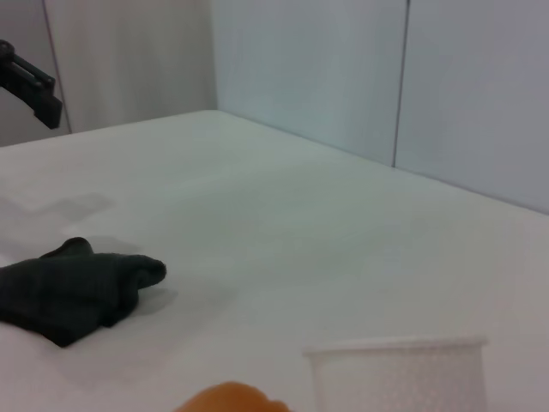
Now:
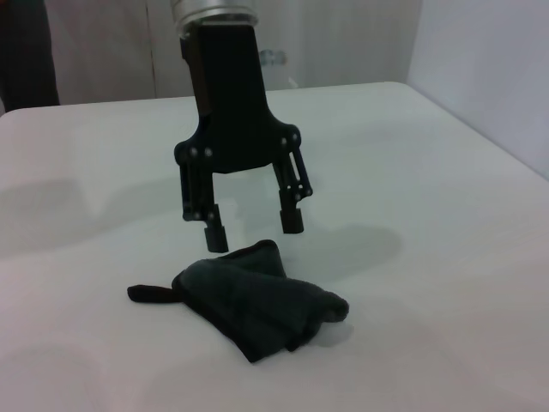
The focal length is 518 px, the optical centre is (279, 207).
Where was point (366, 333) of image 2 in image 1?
[192, 293]
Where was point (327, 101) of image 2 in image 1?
[141, 132]
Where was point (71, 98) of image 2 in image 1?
out of view
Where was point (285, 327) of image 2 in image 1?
[96, 301]
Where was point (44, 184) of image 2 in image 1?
out of view
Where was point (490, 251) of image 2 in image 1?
[305, 208]
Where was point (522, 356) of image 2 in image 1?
[342, 274]
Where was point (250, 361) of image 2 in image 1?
[61, 346]
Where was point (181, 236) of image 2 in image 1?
out of view
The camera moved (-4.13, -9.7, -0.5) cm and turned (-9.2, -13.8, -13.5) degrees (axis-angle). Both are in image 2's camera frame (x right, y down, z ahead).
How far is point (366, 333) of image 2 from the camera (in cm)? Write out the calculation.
In image 1: (192, 293)
Lens distortion: small
With the camera's turn undone = (192, 293) rotated by (9.2, 13.8, 13.5) degrees = (310, 201)
Disparity in y = 201 - 333 = -132 px
Pixels from centre = 201 - 207 = -6 px
Depth = (focal length * move down - pixels from centre * move ahead) / disparity = (518 * (-9.7) - (-6) * (-0.5)) / (-132) = (-5024.6 - 3) / (-132) = -5027.6 / (-132) = 38.1 cm
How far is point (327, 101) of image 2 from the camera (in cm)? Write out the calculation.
In image 1: (141, 132)
Lens distortion: small
With the camera's turn undone = (141, 132) rotated by (9.2, 13.8, 13.5) degrees = (296, 32)
Disparity in y = 32 - 101 = -69 px
Pixels from centre = 32 - 207 = -175 px
Depth = (focal length * move down - pixels from centre * move ahead) / disparity = (518 * (-9.7) - (-175) * (-0.5)) / (-69) = (-5024.6 - 87.5) / (-69) = -5112.1 / (-69) = 74.1 cm
